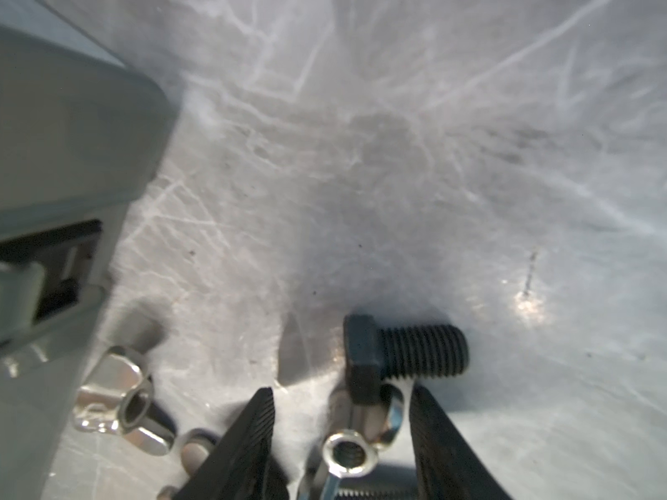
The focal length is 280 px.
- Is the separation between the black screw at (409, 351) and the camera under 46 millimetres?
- no
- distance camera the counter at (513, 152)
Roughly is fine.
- 70 millimetres
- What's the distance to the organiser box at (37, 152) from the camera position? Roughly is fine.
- 57 millimetres
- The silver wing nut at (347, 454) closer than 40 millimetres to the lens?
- no
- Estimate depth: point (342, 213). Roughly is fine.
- 82 millimetres
